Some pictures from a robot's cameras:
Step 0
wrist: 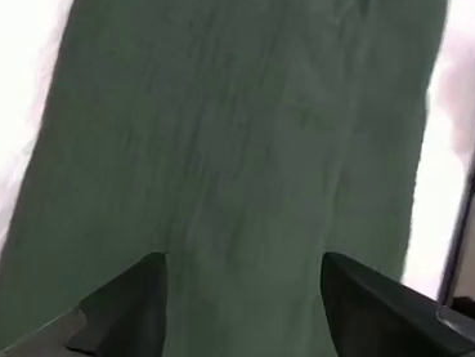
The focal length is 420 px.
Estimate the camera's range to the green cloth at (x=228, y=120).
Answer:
0.223 m
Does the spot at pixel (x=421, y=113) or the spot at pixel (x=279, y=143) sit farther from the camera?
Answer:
The spot at pixel (x=421, y=113)
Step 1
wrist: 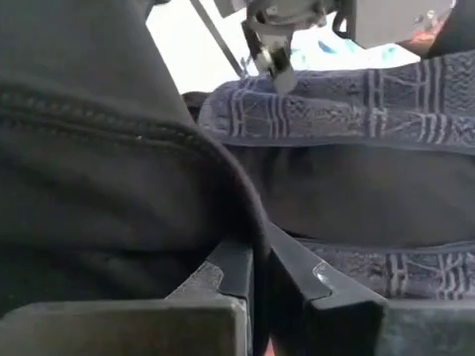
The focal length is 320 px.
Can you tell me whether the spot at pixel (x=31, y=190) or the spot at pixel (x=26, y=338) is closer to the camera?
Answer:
The spot at pixel (x=26, y=338)
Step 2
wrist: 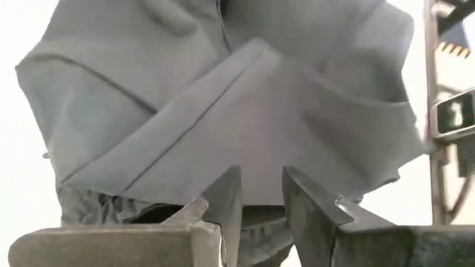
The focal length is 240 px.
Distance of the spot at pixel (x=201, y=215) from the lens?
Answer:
0.063 m
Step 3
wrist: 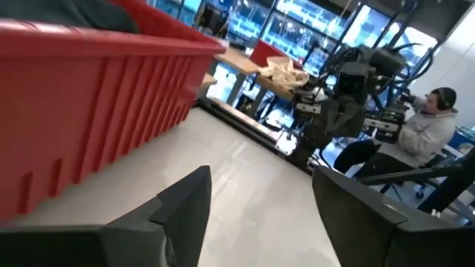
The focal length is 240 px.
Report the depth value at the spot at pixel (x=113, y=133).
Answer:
0.343 m
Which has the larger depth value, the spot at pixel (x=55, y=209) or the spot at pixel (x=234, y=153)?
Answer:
The spot at pixel (x=234, y=153)
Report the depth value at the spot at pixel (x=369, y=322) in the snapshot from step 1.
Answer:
0.038 m
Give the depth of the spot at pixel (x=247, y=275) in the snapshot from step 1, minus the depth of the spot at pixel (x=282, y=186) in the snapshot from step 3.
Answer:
-0.549 m
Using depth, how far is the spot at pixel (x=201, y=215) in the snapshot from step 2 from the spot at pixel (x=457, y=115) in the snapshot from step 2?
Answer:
0.321 m
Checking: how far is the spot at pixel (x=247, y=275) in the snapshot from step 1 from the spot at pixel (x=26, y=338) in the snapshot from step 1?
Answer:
0.042 m
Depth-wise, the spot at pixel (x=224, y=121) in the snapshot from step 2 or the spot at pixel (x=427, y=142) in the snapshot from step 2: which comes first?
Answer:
The spot at pixel (x=224, y=121) in the snapshot from step 2
